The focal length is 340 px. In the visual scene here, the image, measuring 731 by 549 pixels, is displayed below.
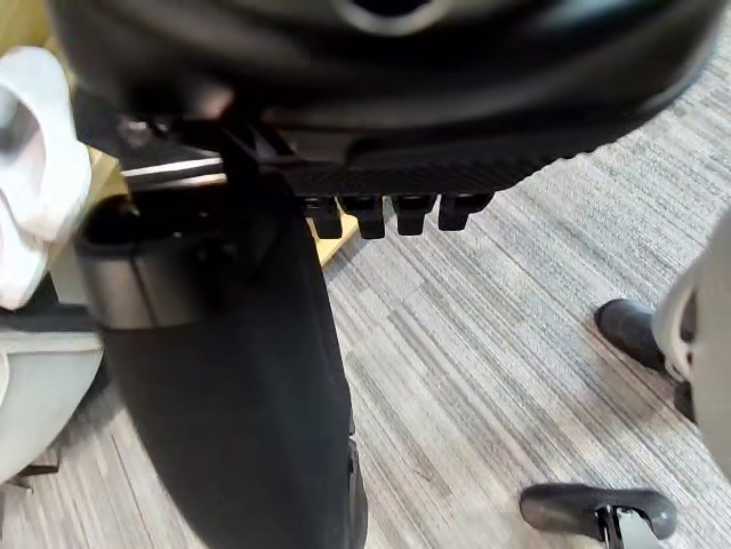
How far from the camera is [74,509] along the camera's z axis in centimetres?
97.7

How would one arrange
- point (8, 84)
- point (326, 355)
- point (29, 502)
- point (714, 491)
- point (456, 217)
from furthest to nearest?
point (29, 502) > point (714, 491) > point (8, 84) > point (456, 217) > point (326, 355)

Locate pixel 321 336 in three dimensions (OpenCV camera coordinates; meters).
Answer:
(-0.009, 0.010, 0.063)

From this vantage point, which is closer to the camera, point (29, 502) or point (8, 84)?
point (8, 84)

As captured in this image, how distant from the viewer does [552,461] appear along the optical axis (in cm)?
50.6

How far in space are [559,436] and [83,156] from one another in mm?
646

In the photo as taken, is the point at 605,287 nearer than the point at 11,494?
Yes

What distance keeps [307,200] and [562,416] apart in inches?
22.26

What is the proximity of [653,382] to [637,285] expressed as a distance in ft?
0.441

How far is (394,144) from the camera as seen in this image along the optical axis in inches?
1.96

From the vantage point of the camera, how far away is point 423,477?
579 mm

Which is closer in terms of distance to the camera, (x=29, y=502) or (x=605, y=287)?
(x=605, y=287)

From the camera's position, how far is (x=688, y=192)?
48.0 centimetres

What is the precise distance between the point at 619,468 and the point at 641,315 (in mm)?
212

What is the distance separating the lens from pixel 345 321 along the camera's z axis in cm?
68.7

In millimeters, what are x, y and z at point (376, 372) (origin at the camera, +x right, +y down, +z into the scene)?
(9, 170, 643)

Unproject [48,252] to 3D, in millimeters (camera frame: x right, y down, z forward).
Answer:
(-275, -25, 292)

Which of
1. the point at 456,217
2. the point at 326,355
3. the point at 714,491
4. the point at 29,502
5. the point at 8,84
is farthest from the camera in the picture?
the point at 29,502

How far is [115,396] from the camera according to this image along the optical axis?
3.133 ft

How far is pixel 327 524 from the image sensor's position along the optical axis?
2.36 inches

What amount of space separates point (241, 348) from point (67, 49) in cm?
4.3

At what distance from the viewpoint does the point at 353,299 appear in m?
0.687

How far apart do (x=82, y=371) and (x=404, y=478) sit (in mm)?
714
